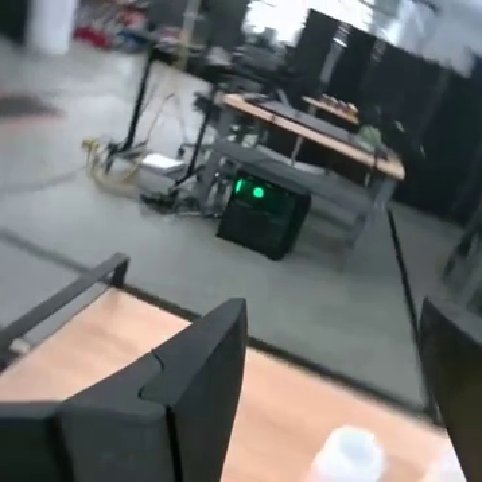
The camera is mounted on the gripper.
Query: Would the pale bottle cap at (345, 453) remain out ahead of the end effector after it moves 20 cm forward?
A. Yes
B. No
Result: B
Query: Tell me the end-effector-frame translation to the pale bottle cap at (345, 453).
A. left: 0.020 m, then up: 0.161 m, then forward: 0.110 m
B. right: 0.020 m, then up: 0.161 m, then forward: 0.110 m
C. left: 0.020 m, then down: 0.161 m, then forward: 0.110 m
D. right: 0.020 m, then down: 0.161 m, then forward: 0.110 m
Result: D
